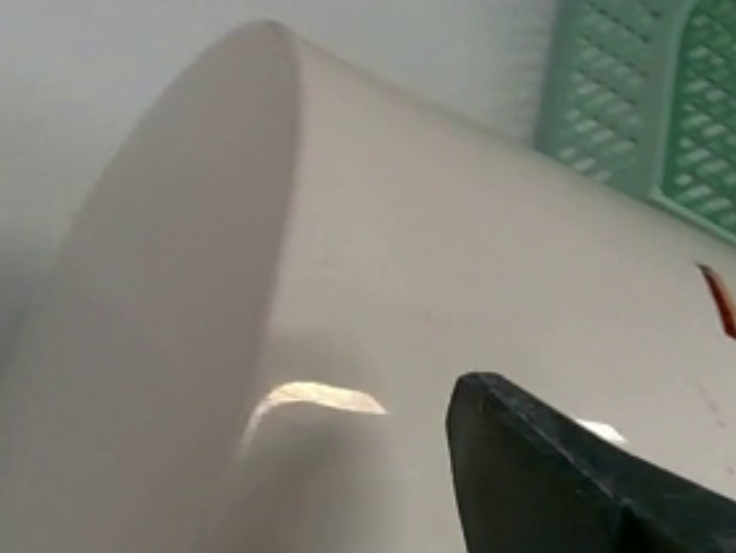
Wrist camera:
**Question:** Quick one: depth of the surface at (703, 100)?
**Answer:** ~62.8 cm

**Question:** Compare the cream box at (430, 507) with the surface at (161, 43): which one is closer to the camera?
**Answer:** the cream box at (430, 507)

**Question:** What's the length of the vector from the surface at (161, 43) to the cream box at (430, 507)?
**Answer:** ~33.7 cm

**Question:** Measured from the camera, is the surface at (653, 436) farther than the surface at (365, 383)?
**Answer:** yes

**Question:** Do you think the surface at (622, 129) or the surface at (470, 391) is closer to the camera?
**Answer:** the surface at (470, 391)

